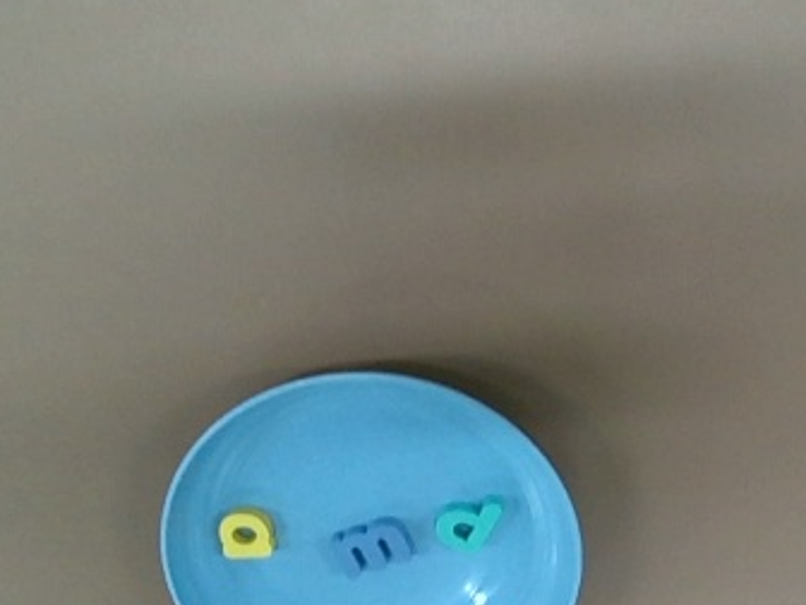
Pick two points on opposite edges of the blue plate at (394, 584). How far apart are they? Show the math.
Real span ≈ 19.8 cm
Opposite edges: (161, 548), (581, 548)
Apparent span = 581 − 161 = 420 px
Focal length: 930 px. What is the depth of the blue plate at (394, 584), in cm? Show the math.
Depth = focal length × real span ÷ apparent span = 930 × 19.8 ÷ 420 = 43.8 cm
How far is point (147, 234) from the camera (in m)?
0.397
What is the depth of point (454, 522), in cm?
44.9
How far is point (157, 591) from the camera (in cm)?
47.5
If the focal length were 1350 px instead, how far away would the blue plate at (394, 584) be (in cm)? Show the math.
Depth = focal length × real span ÷ apparent span = 1350 × 19.8 ÷ 420 = 63.6 cm
